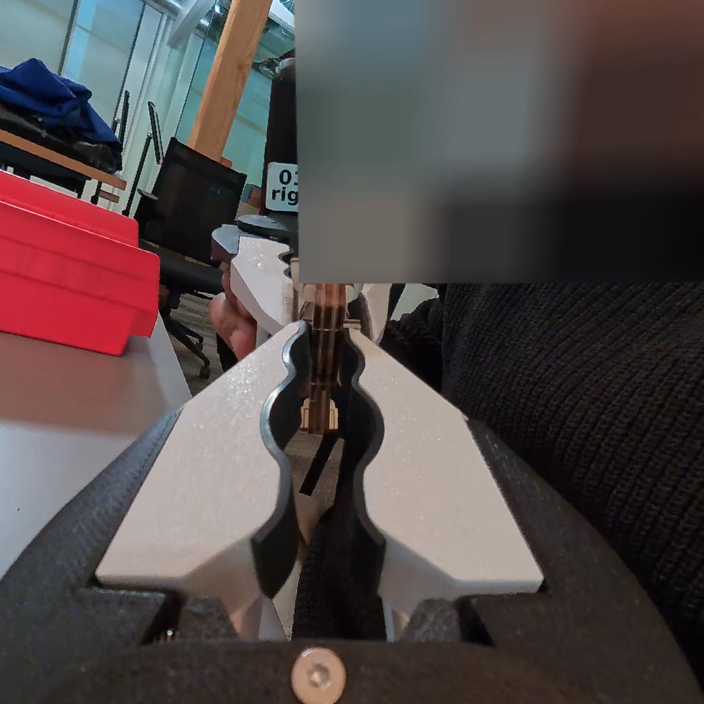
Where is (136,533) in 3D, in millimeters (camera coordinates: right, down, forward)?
(-34, 29, 67)

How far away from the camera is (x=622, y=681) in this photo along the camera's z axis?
0.054 metres

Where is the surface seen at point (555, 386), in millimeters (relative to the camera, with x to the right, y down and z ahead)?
(100, 18, 229)

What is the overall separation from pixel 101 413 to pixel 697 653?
334mm

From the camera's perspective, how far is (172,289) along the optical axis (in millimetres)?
2234

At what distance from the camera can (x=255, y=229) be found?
24.4cm

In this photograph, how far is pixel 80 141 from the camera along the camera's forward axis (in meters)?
1.463

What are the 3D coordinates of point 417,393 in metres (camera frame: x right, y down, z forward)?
(0.014, 0.010, 0.102)

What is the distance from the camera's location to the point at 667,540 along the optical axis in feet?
0.556

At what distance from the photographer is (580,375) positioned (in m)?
0.220

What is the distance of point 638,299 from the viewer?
21.6 cm

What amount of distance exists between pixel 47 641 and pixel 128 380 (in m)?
0.349

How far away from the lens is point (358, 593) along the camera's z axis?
265 millimetres

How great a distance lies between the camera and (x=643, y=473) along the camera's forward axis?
18.1 centimetres
